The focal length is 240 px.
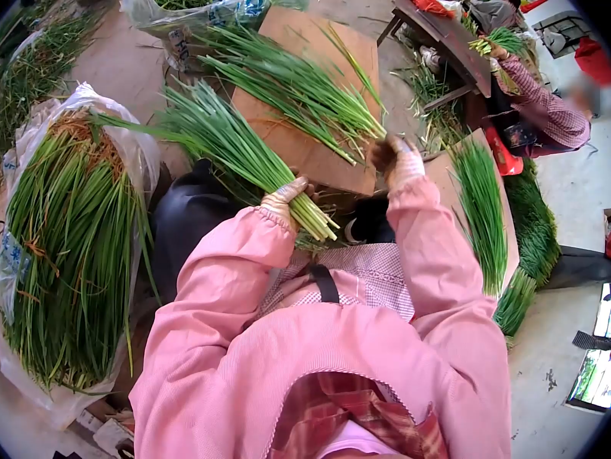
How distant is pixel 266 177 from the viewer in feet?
1.25

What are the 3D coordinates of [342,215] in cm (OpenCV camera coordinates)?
(14.2, -5.2, 89.7)

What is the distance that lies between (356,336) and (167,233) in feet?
0.96

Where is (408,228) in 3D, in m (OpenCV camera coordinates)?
(0.163, -0.002, 0.345)

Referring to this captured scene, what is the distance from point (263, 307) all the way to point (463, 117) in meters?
1.57

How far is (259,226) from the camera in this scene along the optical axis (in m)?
0.34

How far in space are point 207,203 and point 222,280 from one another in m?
0.12

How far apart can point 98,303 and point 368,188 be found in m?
0.60

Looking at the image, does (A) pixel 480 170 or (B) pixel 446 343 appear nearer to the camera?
(B) pixel 446 343

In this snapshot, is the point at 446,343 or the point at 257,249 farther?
the point at 257,249

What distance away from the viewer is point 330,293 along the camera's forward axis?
375mm

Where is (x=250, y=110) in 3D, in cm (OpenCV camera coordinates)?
(-11.2, -24.7, 43.3)

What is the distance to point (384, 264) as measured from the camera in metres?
0.48

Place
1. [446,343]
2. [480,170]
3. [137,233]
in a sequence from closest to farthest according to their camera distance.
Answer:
1. [446,343]
2. [137,233]
3. [480,170]

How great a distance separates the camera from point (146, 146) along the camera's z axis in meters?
0.32

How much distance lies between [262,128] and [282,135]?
0.142ft

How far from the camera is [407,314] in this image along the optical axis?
0.45 metres

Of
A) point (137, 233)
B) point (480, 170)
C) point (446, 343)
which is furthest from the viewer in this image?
point (480, 170)

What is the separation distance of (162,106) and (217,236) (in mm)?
760

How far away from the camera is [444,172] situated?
0.53 metres

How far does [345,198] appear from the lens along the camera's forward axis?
88.2cm

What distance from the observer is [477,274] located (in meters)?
0.28
